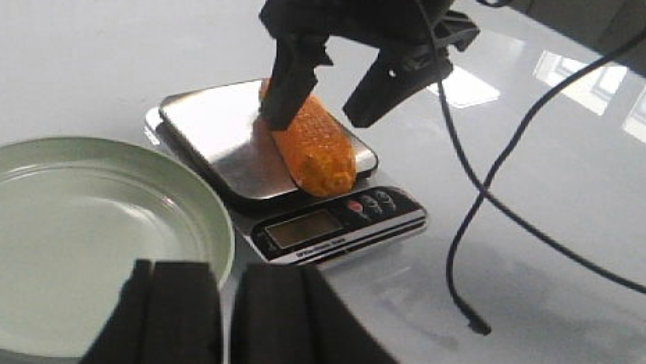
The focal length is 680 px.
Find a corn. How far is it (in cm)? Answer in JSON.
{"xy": [316, 150], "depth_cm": 46.0}
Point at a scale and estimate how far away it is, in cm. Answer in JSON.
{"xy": [210, 127], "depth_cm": 52.8}
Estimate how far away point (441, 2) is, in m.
0.377
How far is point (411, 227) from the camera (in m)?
0.491
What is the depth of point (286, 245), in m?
0.454
